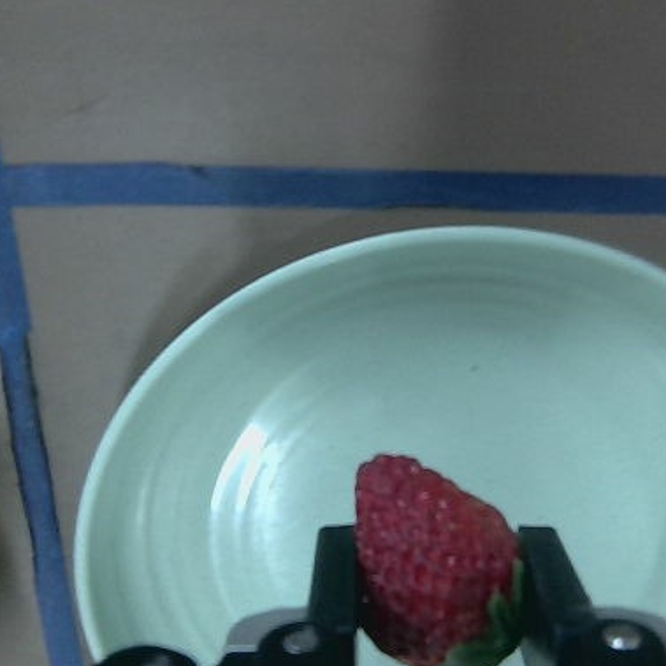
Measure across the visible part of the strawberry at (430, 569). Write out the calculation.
Physical size ≈ 2.7 cm
Edges: (361, 569), (521, 569)
Size in the image = 521 - 361 = 160 px
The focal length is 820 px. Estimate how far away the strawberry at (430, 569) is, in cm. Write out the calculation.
Depth = focal length * physical size / size in the image = 820 * 2.7 / 160 = 13.8 cm
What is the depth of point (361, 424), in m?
0.215
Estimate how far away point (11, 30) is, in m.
0.179
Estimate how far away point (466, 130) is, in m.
0.193
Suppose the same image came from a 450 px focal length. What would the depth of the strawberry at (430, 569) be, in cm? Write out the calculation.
Depth = focal length * physical size / size in the image = 450 * 2.7 / 160 = 7.6 cm
